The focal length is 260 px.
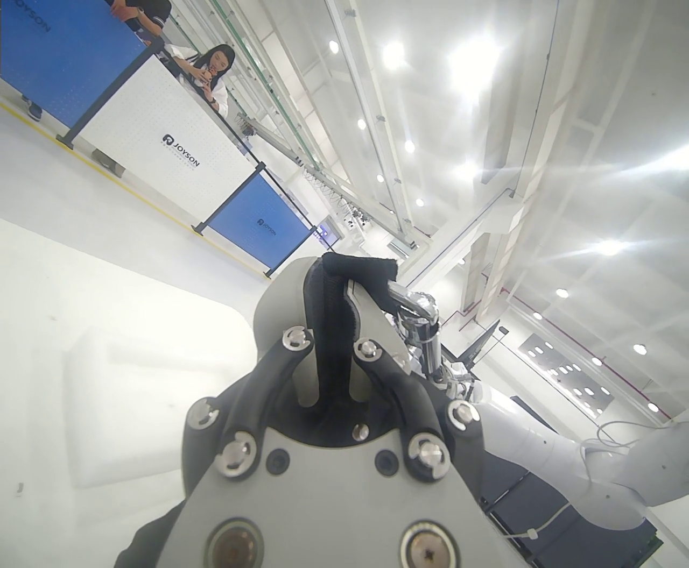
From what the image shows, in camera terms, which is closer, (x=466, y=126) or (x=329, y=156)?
(x=466, y=126)

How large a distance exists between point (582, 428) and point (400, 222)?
19.700 ft

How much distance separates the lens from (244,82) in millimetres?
5486

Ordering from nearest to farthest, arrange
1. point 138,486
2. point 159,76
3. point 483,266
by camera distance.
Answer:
1. point 138,486
2. point 159,76
3. point 483,266

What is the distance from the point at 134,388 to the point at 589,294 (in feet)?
21.17

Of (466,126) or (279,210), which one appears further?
(466,126)

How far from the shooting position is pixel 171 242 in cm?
241.5

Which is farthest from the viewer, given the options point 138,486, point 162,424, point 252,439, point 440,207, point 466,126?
point 440,207

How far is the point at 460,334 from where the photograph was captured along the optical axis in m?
7.08

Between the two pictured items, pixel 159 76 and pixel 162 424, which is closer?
pixel 162 424

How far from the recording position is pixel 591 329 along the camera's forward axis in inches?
195.54

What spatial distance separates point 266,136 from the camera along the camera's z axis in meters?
6.24

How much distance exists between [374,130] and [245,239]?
3.17 metres

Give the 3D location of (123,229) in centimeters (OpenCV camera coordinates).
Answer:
(-159.8, -41.0, 188.3)

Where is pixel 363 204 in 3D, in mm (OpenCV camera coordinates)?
(717, -1945, 6309)

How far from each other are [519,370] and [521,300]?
1763 mm

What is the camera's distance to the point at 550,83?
2.45 meters

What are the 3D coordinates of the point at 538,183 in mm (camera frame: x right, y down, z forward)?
(3069, -1521, 3730)

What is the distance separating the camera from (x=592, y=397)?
5328mm

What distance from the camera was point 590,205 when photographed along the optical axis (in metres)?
3.40

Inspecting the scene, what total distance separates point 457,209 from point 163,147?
4865mm

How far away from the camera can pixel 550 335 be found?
600.9cm

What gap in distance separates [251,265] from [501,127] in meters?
4.09
